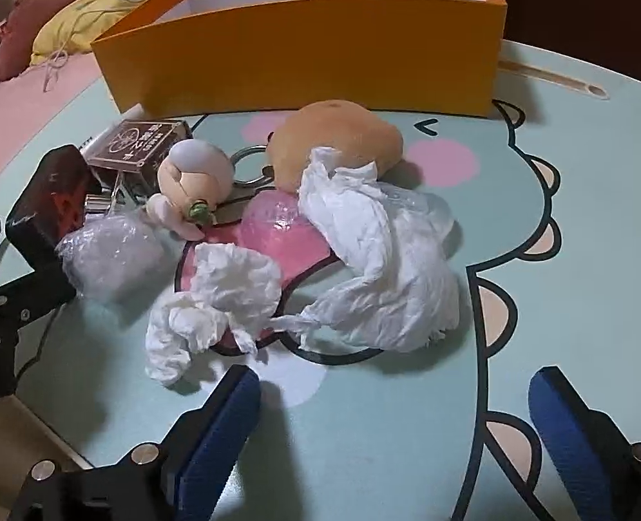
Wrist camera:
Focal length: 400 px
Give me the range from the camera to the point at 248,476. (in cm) Roughly 10.5 cm from the viewpoint.
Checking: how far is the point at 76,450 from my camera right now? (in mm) Somewhere near 114 mm.
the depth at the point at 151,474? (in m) Its depth is about 0.069 m.
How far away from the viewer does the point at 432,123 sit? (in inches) Close to 7.4 in.
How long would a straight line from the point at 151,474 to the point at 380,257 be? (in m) They're about 0.073 m apart.
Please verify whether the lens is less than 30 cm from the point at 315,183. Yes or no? Yes.
